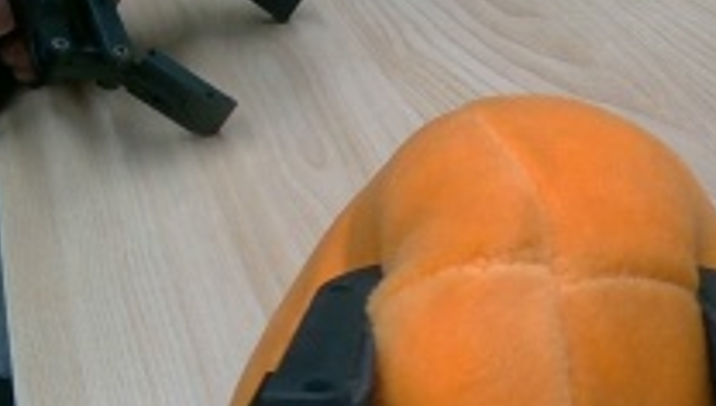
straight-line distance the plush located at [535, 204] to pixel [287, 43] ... 31.9 centimetres
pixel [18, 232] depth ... 31.5 centimetres
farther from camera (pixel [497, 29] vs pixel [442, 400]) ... Pixel [497, 29]
